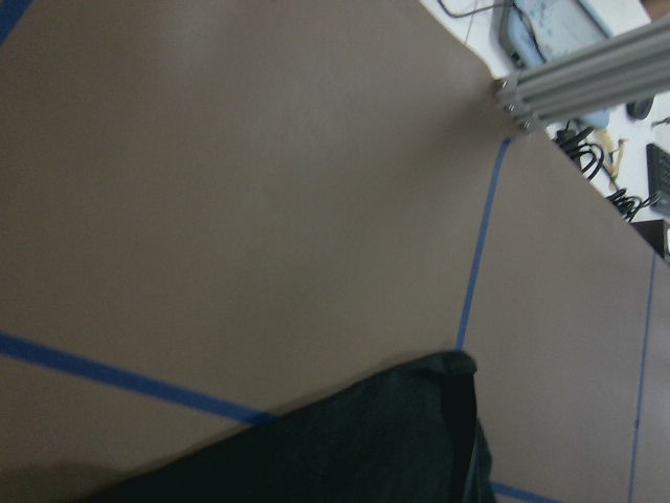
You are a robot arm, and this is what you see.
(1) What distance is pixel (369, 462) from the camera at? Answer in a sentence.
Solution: The camera is 0.360 m from pixel (369, 462).
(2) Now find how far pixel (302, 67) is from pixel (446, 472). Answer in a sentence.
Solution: That's roughly 0.348 m.
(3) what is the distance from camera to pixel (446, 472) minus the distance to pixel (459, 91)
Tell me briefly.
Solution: Just about -0.063 m.
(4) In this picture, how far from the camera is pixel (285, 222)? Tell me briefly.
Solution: Maybe 0.342 m.
